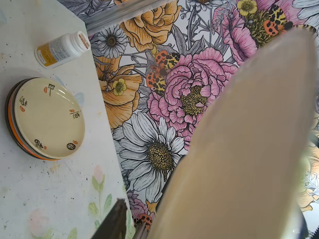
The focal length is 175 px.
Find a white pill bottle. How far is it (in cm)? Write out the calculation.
Pixel: (61, 50)
Endpoints: (36, 60), (88, 39)
Size in pixels = √((88 - 36)² + (60 - 39)²) = 56 px
Real size ≈ 11.7 cm
Depth = focal length × real size / size in pixels = 175 × 11.7 / 56 = 36.6 cm
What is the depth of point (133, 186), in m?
0.67
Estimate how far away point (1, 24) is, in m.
0.32
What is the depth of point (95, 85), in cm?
57.8
